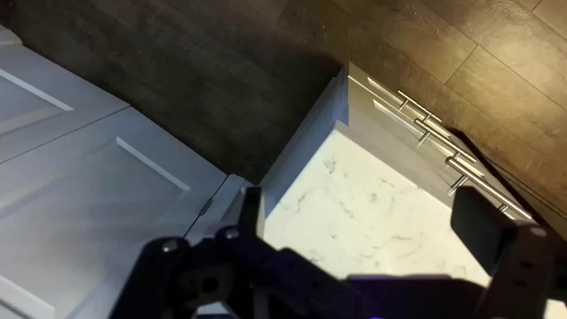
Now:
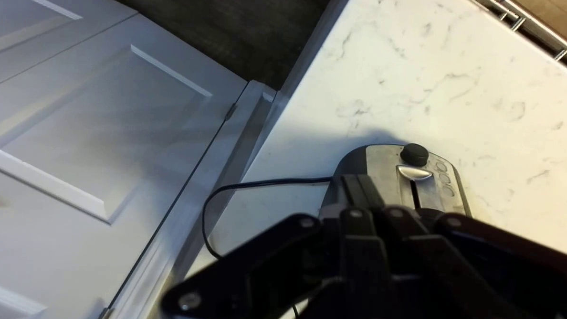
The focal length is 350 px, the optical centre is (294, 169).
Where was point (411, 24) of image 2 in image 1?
[359, 192]
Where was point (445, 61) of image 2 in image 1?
[390, 225]
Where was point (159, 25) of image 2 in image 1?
[149, 117]
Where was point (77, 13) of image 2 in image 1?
[69, 104]
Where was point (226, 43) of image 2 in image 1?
[210, 139]
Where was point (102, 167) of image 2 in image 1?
[61, 268]
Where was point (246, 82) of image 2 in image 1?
[226, 175]
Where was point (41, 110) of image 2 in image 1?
[10, 203]
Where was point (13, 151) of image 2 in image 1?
out of view
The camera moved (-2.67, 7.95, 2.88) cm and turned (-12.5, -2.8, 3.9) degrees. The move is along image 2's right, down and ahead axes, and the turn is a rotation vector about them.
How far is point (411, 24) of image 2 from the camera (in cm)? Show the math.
Same point in image 1: (359, 192)
Lens distortion: small
Without the rotation = (359, 192) rotated by (12.5, 2.8, -3.9) degrees = (377, 110)
Shift in y = 110 - 24 = 86 px
Pixels from centre = 110 - 169 = -59 px
Depth = (focal length * move down - pixels from centre * move ahead) / shift = (350 * 7.95 - (-59) * 2.88) / 86 = (2782.5 - (-169.92)) / 86 = 2952.42 / 86 = 34.3 cm
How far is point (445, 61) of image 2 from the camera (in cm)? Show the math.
Same point in image 1: (390, 225)
Lens distortion: small
Without the rotation = (390, 225) rotated by (12.5, 2.8, -3.9) degrees = (409, 141)
Shift in y = 141 - 61 = 80 px
Pixels from centre = 141 - 169 = -28 px
Depth = (focal length * move down - pixels from centre * move ahead) / shift = (350 * 7.95 - (-28) * 2.88) / 80 = (2782.5 - (-80.64)) / 80 = 2863.14 / 80 = 35.8 cm
